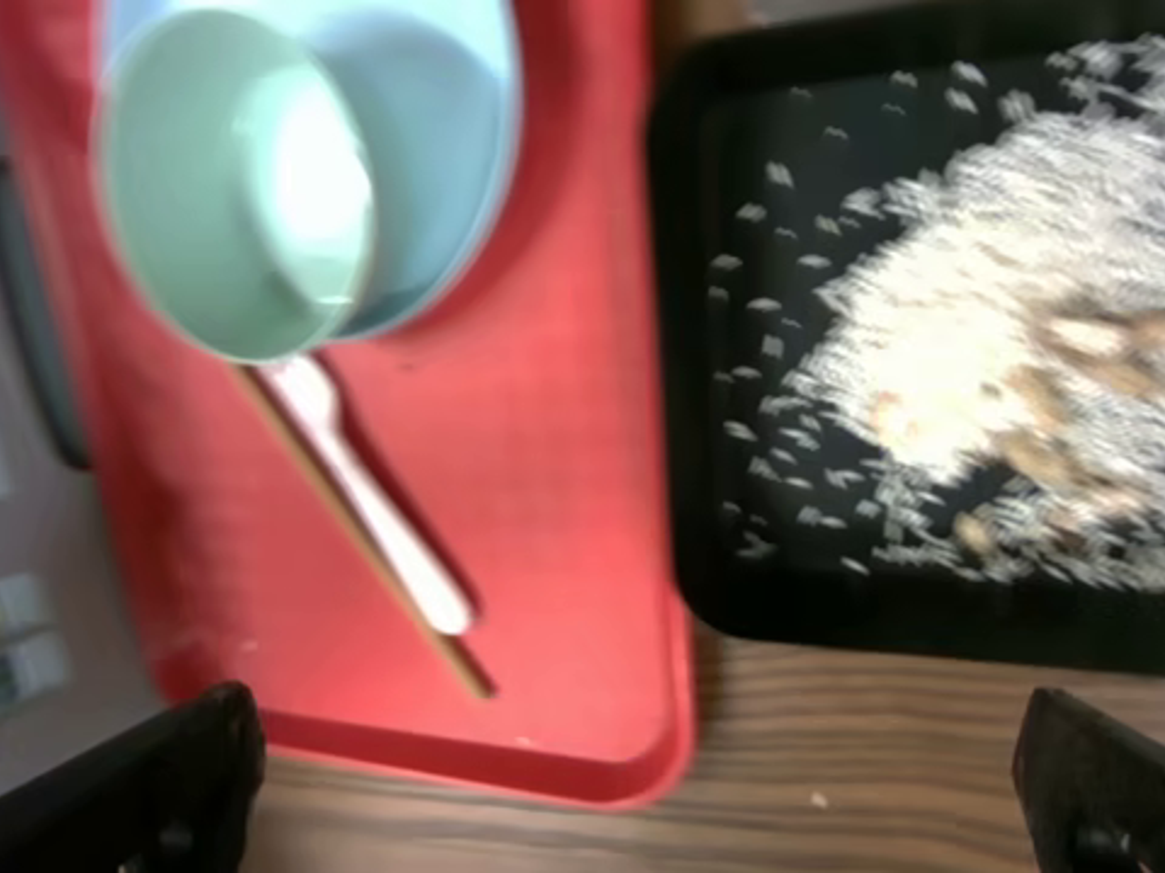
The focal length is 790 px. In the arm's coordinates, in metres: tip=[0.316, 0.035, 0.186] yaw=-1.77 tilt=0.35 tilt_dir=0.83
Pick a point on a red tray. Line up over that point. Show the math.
Red tray: pixel (576, 488)
Where the gripper would land: (805, 405)
Gap right in the image ≈ -0.088 m
Gap up in the image ≈ -0.041 m
Image right, in the arm's axes = (cos(yaw), sin(yaw)) = (cos(-1.77), sin(-1.77)) = (-0.198, -0.980)
Image up, in the arm's axes = (-sin(yaw), cos(yaw)) = (0.980, -0.198)
Move = gap right × image right + gap up × image up = -0.088 × (-0.198, -0.980) + (-0.041) × (0.980, -0.198) = (-0.023, 0.094) m
Goal = tip + move = (0.316, 0.035) + (-0.023, 0.094) = (0.293, 0.129) m
Length of the move = √((-0.023)² + 0.094²) = 0.097 m
Lined up already (within 0.02 m)? 0.097 ≥ 0.02, so no
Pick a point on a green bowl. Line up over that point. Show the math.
Green bowl: pixel (260, 180)
Where the gripper would land: (805, 405)
Gap right in the image ≈ -0.223 m
Gap up in the image ≈ 0.077 m
Image right, in the arm's axes = (cos(yaw), sin(yaw)) = (cos(-1.77), sin(-1.77)) = (-0.198, -0.980)
Image up, in the arm's axes = (-sin(yaw), cos(yaw)) = (0.980, -0.198)
Move = gap right × image right + gap up × image up = -0.223 × (-0.198, -0.980) + 0.077 × (0.980, -0.198) = (0.120, 0.203) m
Goal = tip + move = (0.316, 0.035) + (0.120, 0.203) = (0.436, 0.238) m
Length of the move = √(0.120² + 0.203²) = 0.236 m
Lined up already (within 0.02 m)? 0.236 ≥ 0.02, so no
